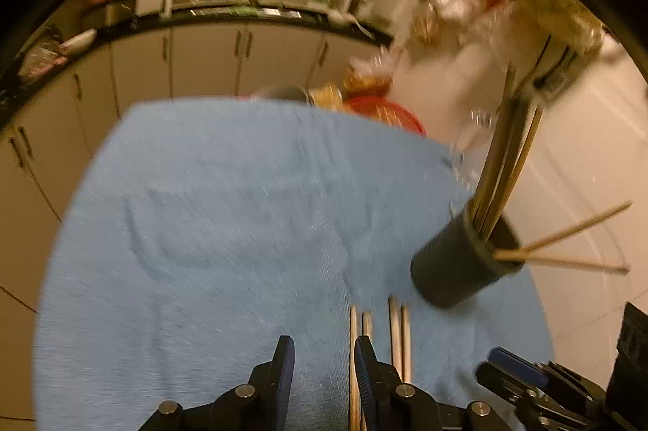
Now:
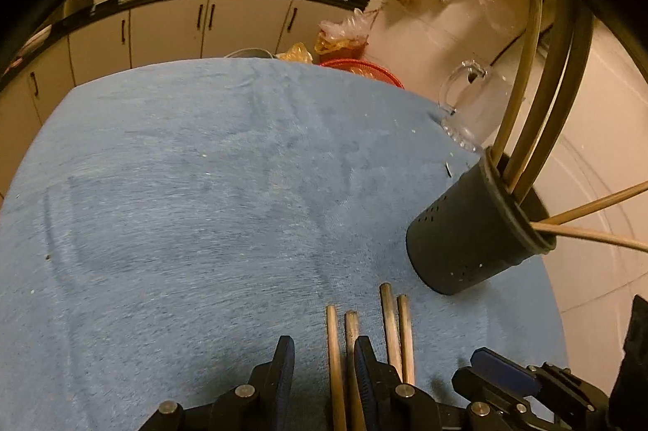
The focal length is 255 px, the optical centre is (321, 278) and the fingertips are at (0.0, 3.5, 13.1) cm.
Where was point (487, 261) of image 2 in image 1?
[467, 281]
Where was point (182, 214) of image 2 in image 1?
[248, 231]
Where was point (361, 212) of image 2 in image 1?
[379, 243]
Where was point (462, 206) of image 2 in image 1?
[450, 242]
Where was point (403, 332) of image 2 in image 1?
[404, 335]
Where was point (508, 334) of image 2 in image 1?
[493, 342]
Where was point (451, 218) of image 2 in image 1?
[442, 251]
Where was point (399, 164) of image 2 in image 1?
[411, 205]
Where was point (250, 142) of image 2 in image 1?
[297, 180]
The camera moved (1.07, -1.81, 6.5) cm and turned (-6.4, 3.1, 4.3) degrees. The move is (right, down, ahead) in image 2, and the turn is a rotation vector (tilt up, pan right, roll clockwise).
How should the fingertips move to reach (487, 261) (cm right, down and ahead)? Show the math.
Same point in image 1: (467, 281)
Lens distortion: too large to triangulate
Estimated depth ≈ 13.9 cm
Right of the camera ≈ 10.7 cm
Down from the camera ≈ -1.1 cm
From the fingertips = (right, down, depth) - fingertips = (10.7, -1.1, 13.9) - (0.0, 3.5, 13.1) = (10.7, -4.6, 0.8) cm
Would the fingertips close on that exact spot? no
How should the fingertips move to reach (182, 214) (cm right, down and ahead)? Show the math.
Same point in image 1: (248, 231)
Lens distortion: too large to triangulate
Estimated depth ≈ 14.5 cm
Right of the camera ≈ -9.2 cm
Down from the camera ≈ -4.2 cm
From the fingertips = (right, down, depth) - fingertips = (-9.2, -4.2, 14.5) - (0.0, 3.5, 13.1) = (-9.2, -7.7, 1.4) cm
Would the fingertips close on that exact spot? no
